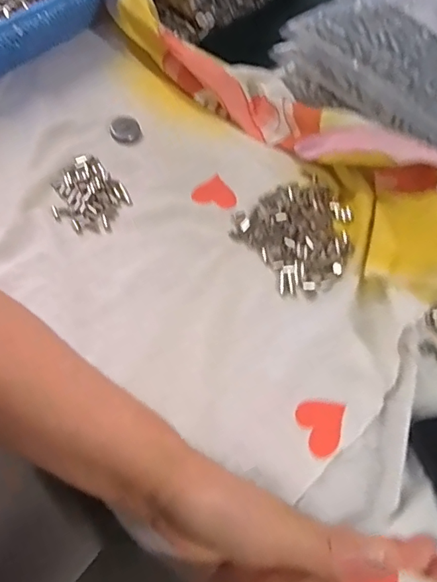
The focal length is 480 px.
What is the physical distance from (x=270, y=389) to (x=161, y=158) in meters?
0.250

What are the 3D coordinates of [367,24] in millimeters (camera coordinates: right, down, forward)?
(121, -231, 453)

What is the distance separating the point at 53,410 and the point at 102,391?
0.098 ft

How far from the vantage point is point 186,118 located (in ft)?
1.682

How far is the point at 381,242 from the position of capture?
1.534 ft

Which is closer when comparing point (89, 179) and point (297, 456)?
point (297, 456)

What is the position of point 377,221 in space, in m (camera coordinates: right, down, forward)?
(0.135, -0.062, 0.476)

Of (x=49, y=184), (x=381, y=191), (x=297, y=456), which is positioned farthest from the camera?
(x=381, y=191)

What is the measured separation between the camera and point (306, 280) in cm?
45.1

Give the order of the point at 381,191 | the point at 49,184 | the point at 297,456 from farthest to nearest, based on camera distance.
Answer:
the point at 381,191, the point at 49,184, the point at 297,456

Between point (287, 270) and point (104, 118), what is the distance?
0.240 meters

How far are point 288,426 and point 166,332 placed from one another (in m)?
0.119

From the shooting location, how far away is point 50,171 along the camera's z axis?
440 mm

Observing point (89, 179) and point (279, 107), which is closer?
point (89, 179)

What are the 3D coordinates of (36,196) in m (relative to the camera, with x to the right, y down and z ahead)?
(-0.173, -0.087, 0.423)

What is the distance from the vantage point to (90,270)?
0.410 m

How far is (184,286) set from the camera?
42.0 cm

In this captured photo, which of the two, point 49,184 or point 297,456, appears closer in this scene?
point 297,456

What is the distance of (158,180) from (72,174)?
0.085 meters

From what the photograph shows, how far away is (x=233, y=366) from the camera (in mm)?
399

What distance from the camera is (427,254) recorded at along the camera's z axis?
1.457 ft

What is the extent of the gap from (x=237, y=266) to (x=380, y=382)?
14.7cm

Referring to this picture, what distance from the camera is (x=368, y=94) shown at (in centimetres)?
47.2
